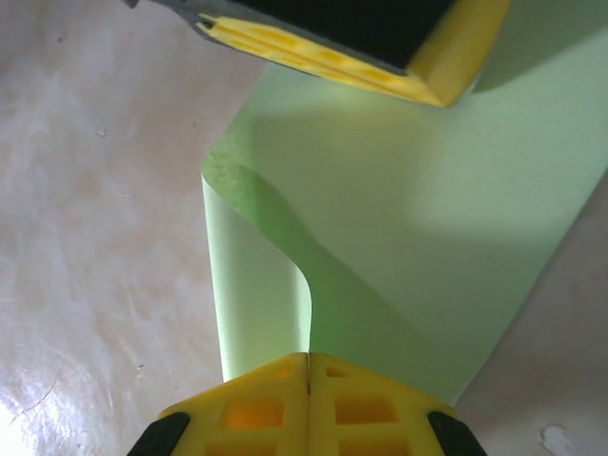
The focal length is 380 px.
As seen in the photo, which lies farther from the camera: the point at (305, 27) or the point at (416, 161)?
point at (416, 161)
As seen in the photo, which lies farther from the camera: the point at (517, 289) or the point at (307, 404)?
point at (517, 289)
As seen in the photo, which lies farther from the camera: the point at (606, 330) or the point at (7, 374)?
point at (7, 374)
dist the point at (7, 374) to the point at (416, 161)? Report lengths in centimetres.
18.7
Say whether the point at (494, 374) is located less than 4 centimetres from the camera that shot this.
no
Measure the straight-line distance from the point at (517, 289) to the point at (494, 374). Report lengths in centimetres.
2.1
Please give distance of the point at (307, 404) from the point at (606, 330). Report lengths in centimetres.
6.9
